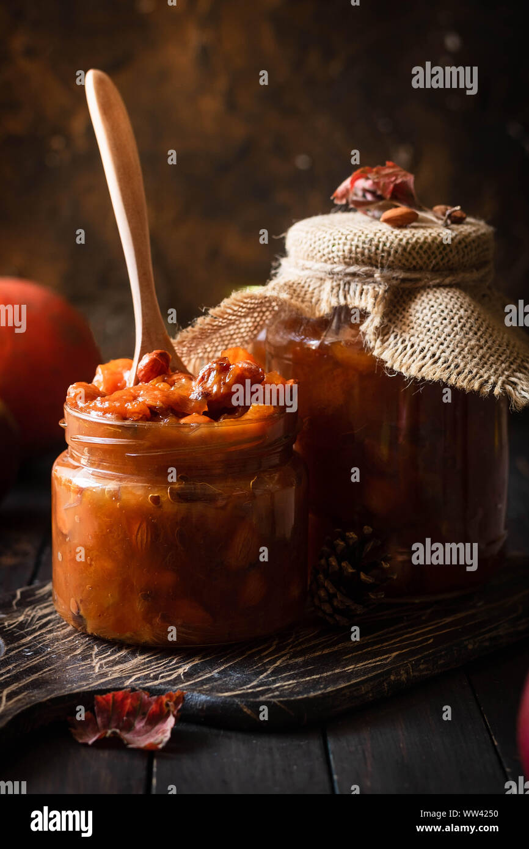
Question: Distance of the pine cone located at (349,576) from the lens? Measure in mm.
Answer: 470 millimetres

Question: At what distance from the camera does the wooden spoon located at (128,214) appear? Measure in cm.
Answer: 48.4 centimetres

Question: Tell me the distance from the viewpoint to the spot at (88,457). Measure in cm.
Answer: 45.7 centimetres

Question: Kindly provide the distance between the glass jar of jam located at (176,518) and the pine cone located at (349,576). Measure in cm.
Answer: 6.7 centimetres

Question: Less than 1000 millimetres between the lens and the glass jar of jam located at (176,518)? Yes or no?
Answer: Yes

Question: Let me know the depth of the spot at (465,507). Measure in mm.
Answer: 490 millimetres

